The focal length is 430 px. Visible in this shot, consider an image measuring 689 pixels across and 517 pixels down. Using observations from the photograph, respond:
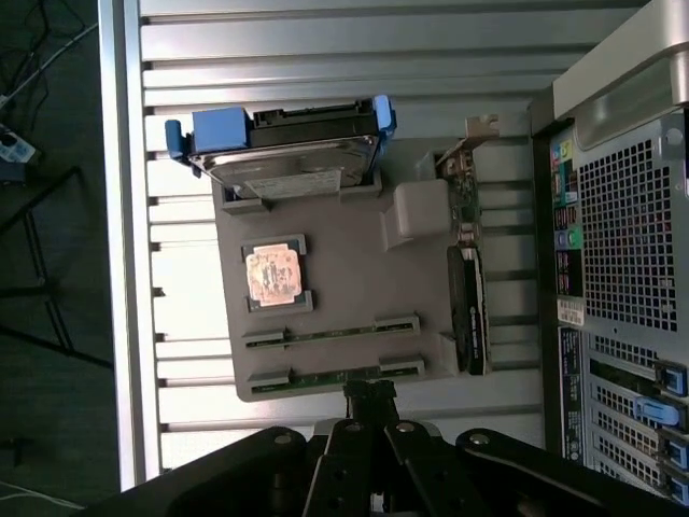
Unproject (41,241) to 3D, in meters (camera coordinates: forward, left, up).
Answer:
(1.200, 0.863, 0.063)

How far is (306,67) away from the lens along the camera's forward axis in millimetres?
372

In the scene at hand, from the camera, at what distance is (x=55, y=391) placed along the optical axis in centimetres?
121.0

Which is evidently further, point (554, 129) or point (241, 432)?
point (241, 432)

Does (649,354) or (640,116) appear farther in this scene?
(649,354)

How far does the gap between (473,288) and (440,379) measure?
0.378ft

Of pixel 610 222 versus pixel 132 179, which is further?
pixel 132 179

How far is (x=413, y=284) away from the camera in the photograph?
0.362 meters

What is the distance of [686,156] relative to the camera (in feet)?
0.719

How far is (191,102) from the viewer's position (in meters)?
0.370

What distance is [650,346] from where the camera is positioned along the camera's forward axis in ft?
0.822

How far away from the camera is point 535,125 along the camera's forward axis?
13.65 inches

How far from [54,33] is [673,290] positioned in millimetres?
1560

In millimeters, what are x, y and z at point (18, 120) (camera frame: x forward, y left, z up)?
(1203, 931, 412)

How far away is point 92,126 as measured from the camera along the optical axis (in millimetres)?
1199

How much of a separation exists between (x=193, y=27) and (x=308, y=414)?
1.163ft

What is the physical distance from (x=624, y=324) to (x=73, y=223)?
4.383 ft
